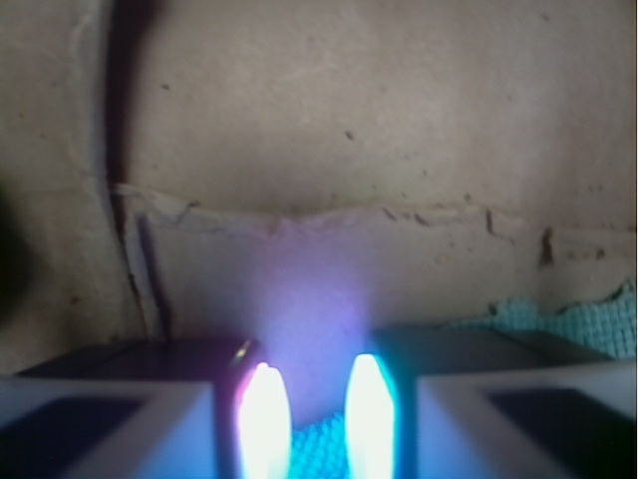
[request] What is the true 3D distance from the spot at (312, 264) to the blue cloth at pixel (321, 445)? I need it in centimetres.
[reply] 4.0cm.
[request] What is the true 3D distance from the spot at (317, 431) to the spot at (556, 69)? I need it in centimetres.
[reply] 9.1cm.
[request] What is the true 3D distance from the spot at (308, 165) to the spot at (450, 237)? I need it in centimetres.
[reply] 3.3cm.
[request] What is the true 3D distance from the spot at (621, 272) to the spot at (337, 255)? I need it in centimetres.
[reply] 6.7cm.
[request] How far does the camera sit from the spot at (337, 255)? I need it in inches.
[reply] 2.6in.
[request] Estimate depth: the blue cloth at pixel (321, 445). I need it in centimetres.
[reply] 7.0cm.
